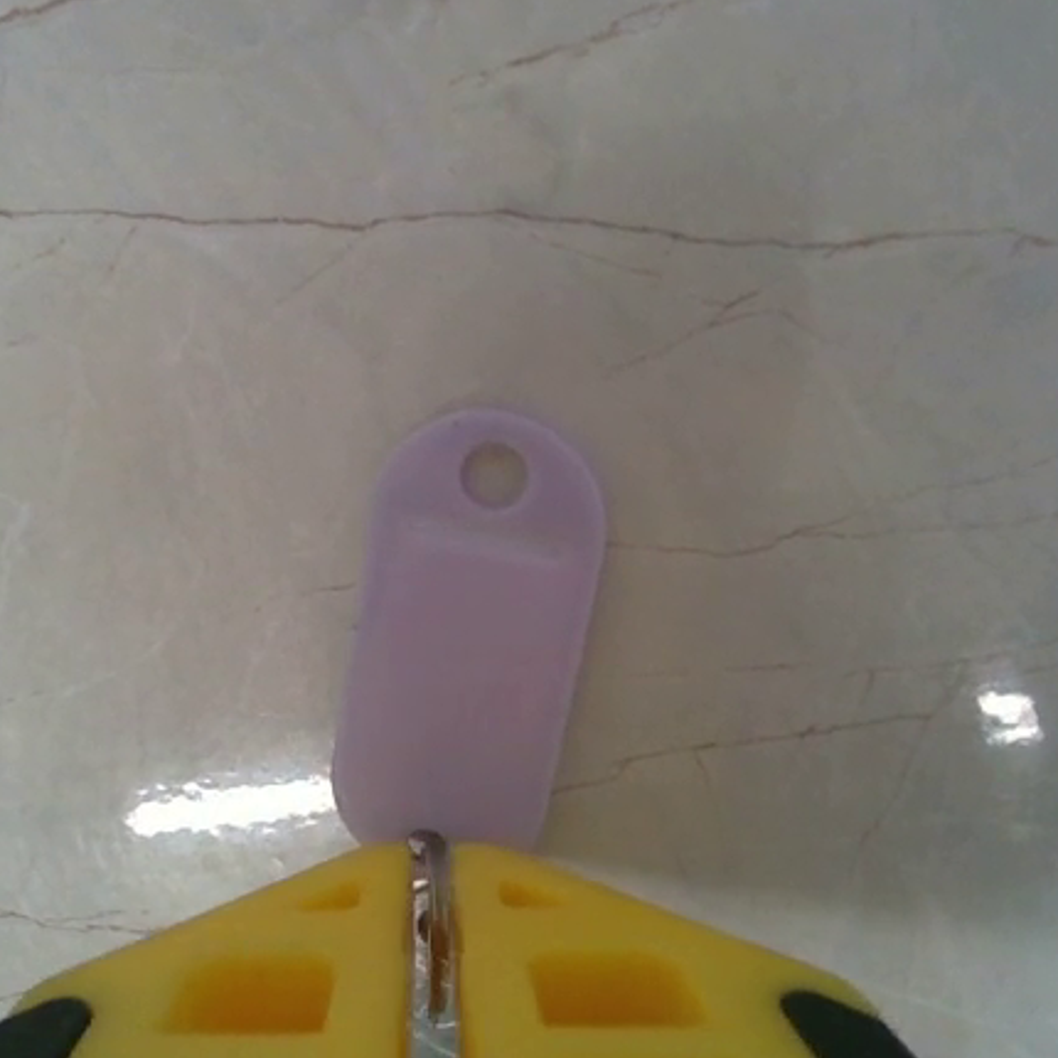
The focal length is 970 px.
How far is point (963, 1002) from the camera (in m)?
0.094
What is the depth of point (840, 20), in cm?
7.5
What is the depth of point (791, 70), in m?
0.076
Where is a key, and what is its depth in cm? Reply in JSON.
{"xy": [471, 626], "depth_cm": 9.3}
